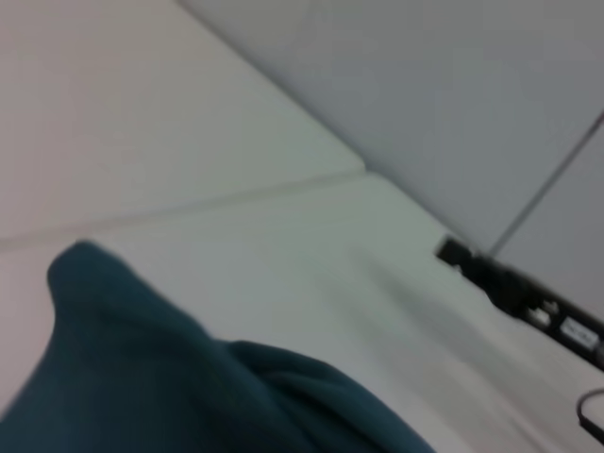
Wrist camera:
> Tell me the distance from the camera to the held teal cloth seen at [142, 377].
35.7 centimeters.
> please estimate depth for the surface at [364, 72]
73.1 centimeters.
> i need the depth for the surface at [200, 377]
37.0 centimeters.
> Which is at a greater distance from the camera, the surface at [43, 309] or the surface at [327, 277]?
The surface at [327, 277].
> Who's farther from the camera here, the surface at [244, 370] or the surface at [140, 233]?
The surface at [140, 233].
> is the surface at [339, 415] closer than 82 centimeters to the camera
Yep.
